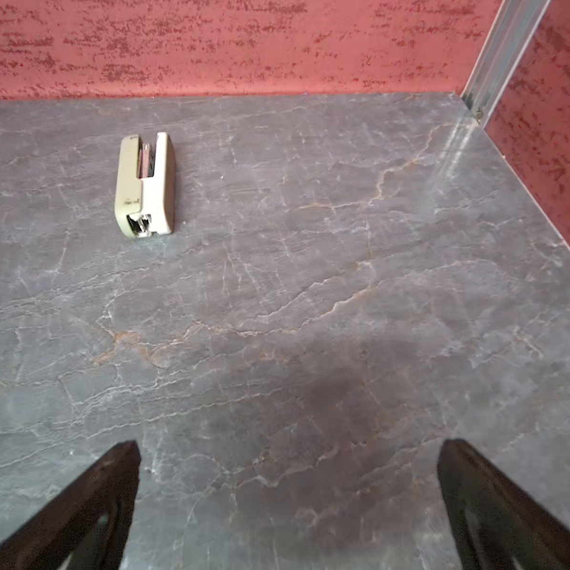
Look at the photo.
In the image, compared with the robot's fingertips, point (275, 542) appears lower.
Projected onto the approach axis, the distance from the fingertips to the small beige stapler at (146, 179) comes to 0.201m.
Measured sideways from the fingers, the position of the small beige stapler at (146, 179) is 0.114m to the left.
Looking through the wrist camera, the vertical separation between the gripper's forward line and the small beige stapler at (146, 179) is 0.040m up.
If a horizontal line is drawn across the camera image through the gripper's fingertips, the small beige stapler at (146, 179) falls above it.
